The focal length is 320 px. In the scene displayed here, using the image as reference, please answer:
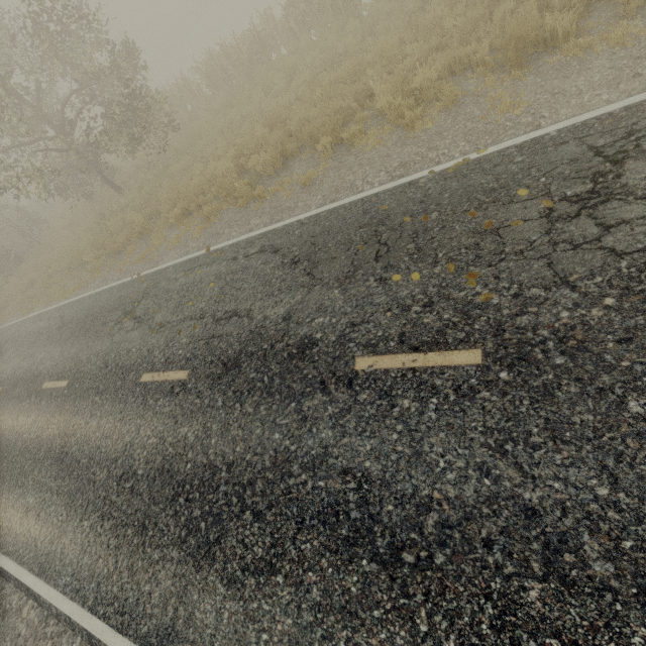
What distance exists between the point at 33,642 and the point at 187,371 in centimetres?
463

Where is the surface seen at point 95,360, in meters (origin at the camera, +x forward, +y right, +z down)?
(8.38, -5.91, 0.98)

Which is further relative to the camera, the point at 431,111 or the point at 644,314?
the point at 431,111

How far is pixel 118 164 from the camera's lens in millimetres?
21500

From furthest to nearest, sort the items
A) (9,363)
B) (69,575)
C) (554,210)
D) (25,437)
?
(9,363), (25,437), (69,575), (554,210)

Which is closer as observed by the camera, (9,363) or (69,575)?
(69,575)

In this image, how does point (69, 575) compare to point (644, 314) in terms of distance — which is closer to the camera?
point (644, 314)

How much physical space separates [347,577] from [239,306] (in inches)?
182

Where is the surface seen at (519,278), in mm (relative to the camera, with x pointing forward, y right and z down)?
(3717, 2259, -517)

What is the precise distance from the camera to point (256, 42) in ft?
49.0

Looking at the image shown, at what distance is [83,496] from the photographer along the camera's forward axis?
5891mm

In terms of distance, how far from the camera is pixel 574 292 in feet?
10.9

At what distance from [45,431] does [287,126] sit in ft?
35.3

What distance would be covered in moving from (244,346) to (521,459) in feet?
13.8

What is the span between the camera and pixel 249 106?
41.8 ft

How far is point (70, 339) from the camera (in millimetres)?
10133

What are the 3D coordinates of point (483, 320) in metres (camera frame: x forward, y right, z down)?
(3.67, 1.83, -0.03)

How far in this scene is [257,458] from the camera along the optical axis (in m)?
4.31

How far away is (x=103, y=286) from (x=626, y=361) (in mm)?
13962

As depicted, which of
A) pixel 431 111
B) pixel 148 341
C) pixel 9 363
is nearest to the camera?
pixel 431 111

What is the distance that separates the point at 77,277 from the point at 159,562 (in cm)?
1418

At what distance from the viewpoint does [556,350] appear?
10.3 ft

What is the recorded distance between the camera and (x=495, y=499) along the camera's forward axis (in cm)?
284
